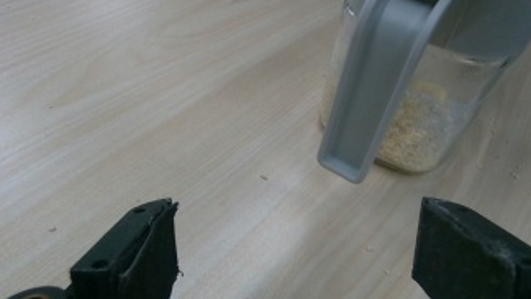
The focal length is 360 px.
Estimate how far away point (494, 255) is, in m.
0.070
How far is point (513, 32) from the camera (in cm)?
12.2
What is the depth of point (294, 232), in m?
0.159
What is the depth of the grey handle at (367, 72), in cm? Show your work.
Real size ≈ 2.1 cm
Endpoints: (346, 62), (404, 90)
Apparent size = √((404 - 346)² + (90 - 62)²) = 64 px
Depth = focal length · real size / apparent size = 360 · 2.1 / 64 = 11.8 cm
